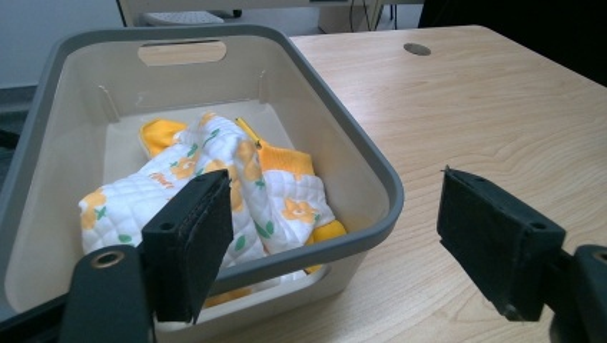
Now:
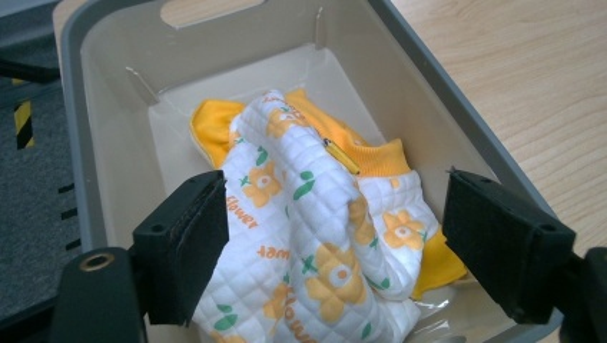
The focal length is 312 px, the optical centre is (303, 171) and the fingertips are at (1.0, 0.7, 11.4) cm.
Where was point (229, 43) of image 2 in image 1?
[189, 86]
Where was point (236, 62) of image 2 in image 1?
[193, 103]
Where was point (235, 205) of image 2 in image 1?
[160, 176]
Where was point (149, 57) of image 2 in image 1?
[121, 84]
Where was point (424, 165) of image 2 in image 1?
[329, 176]
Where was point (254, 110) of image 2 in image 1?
[195, 123]
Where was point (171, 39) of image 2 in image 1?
[142, 73]
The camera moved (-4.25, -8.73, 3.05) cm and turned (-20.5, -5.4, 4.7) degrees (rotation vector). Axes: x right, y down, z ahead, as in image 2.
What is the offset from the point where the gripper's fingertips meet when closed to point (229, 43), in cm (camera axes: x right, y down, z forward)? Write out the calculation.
Same point in image 1: (189, 86)
Lens distortion: small
With the camera's turn undone = (189, 86) rotated by (20.5, 5.4, -4.7) degrees = (192, -37)
Shift in y = -37 - 43 = -80 px
Pixels from centre = -37 - 171 = -208 px
Depth = (focal length * move down - pixels from centre * move ahead) / shift = (312 * (-8.73) - (-208) * 3.05) / (-80) = (-2723.76 - (-634.4)) / (-80) = -2089.36 / (-80) = 26.1 cm
Right of the camera = (x - centre x) * depth / focal length = (229 - 303) * 26.1 / 312 = -6.2 cm
Down from the camera = (y - centre y) * depth / focal length = (43 - 171) * 26.1 / 312 = -10.7 cm
From the fingertips = (right, down, depth) - fingertips = (-6.2, -10.7, 26.1) - (1.0, 0.7, 11.4) = (-7.2, -11.4, 14.7) cm
Is that point where the fingertips would close? no
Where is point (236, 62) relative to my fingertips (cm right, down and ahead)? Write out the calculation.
Same point in image 1: (193, 103)
Lens distortion: small
With the camera's turn undone = (193, 103) rotated by (20.5, 5.4, -4.7) degrees = (201, -15)
Shift in y = -15 - 62 = -77 px
Pixels from centre = -15 - 171 = -186 px
Depth = (focal length * move down - pixels from centre * move ahead) / shift = (312 * (-8.73) - (-186) * 3.05) / (-77) = (-2723.76 - (-567.3)) / (-77) = -2156.46 / (-77) = 28.0 cm
Right of the camera ≈ -6.0 cm
Down from the camera ≈ -9.9 cm
From the fingertips = (right, down, depth) - fingertips = (-6.0, -9.9, 28.0) - (1.0, 0.7, 11.4) = (-7.0, -10.6, 16.6) cm
Is that point where the fingertips would close? no
